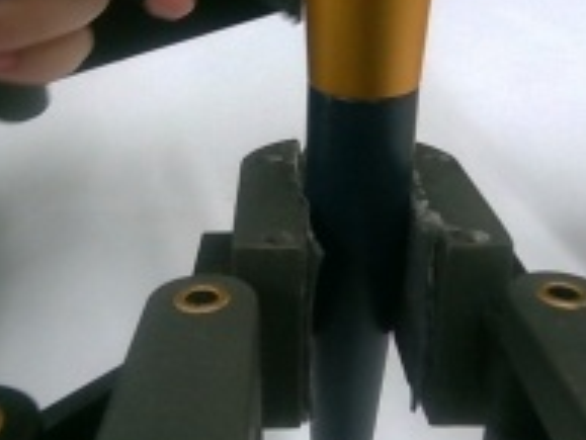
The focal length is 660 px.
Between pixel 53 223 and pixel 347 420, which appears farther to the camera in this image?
pixel 53 223

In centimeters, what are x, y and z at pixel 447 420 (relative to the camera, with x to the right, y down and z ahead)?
(2.0, 2.6, 8.4)

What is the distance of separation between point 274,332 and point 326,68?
0.106ft

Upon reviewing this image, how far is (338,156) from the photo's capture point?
0.09 metres

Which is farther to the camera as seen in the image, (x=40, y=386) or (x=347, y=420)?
(x=40, y=386)

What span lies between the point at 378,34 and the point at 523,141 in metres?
0.25

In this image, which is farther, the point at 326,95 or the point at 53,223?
the point at 53,223

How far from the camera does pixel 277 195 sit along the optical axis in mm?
89

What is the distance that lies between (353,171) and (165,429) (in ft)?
0.14

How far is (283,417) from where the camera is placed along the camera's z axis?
0.08m

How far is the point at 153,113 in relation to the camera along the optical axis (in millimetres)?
382

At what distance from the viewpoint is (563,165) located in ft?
0.94

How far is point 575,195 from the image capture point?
0.889 feet

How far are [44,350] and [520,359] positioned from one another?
0.752ft

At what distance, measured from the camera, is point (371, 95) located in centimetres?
8.0

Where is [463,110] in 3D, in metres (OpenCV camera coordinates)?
(0.086, -0.055, 0.331)

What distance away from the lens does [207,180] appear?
1.065ft

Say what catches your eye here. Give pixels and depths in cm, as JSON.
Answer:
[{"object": "brush", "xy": [368, 83], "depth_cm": 7.8}]
